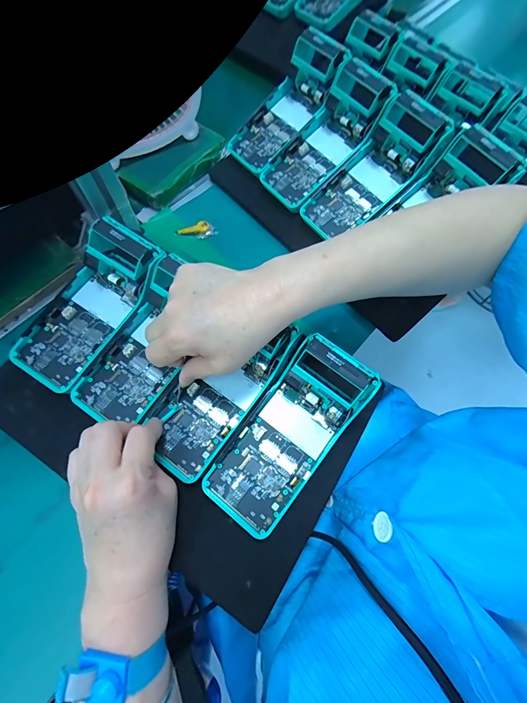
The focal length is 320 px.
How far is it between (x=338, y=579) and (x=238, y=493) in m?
0.101

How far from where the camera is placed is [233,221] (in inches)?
17.61

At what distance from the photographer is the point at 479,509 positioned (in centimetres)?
20.0

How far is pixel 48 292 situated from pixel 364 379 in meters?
0.369

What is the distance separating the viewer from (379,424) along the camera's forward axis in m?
0.471

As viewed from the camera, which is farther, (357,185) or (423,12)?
(423,12)

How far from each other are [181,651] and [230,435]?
0.898ft

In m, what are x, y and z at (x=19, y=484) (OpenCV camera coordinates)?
(-0.231, 0.125, 0.305)

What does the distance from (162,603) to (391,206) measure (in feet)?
1.464

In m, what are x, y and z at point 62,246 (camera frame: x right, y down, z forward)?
(-0.242, -0.126, 0.390)

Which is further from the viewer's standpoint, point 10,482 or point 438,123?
point 438,123

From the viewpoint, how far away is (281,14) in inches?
22.22

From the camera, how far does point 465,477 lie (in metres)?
0.219

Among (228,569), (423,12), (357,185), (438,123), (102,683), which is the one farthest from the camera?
(423,12)

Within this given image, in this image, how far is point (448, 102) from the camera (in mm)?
416

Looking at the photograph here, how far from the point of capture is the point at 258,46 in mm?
606

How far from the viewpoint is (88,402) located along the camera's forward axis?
31.5 centimetres

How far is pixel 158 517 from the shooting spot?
235 mm

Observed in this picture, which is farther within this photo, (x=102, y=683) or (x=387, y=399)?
(x=387, y=399)

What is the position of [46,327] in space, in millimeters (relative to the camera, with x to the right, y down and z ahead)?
(-227, -25, 337)

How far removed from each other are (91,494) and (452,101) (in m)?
0.581

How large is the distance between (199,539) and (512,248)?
352 mm

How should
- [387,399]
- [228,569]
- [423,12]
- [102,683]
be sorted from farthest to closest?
[423,12] → [387,399] → [228,569] → [102,683]
